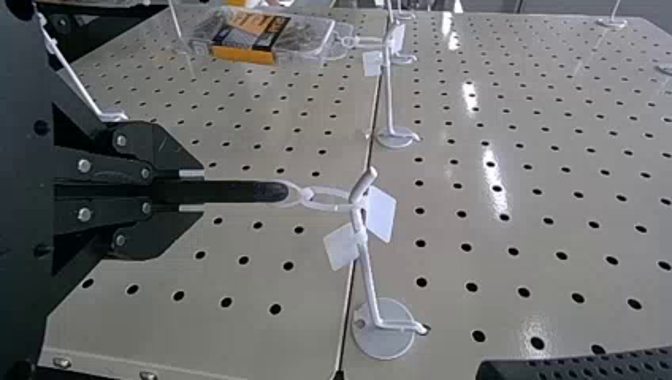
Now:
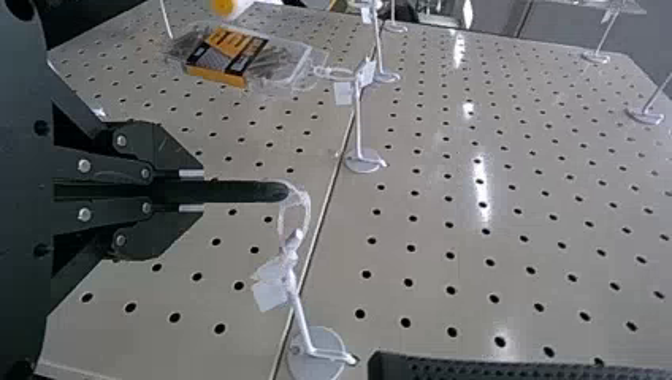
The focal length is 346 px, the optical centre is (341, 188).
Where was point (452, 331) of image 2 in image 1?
[524, 291]
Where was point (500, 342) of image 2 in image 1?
[579, 299]
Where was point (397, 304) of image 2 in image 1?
[458, 270]
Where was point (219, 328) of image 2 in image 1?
[274, 309]
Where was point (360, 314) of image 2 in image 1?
[422, 282]
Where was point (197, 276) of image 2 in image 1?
[243, 260]
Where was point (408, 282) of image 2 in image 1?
[465, 247]
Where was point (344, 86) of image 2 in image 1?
[372, 56]
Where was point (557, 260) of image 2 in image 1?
[619, 213]
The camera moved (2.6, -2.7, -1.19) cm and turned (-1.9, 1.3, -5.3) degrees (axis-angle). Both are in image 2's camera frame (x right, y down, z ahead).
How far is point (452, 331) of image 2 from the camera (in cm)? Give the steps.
Match in image 1: (524, 291)
Lens distortion: small
Corrected for the turn = (524, 291) rotated by (1.9, -1.3, 5.3) degrees = (503, 293)
Disparity in x = 503 - 452 = 51 px
Pixels from centre = 503 - 341 = 162 px
Depth = (focal length * move right - pixels from centre * move ahead) / disparity = (346 * 2.6 - 162 * (-1.19)) / 51 = (899.6 - (-192.78)) / 51 = 1092.38 / 51 = 21.4 cm
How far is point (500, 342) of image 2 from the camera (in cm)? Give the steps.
Match in image 1: (579, 299)
Lens distortion: small
Corrected for the turn = (579, 299) rotated by (1.9, -1.3, 5.3) degrees = (555, 305)
Disparity in x = 555 - 500 = 55 px
Pixels from centre = 555 - 341 = 214 px
Depth = (focal length * move right - pixels from centre * move ahead) / disparity = (346 * 2.6 - 214 * (-1.19)) / 55 = (899.6 - (-254.66)) / 55 = 1154.26 / 55 = 21.0 cm
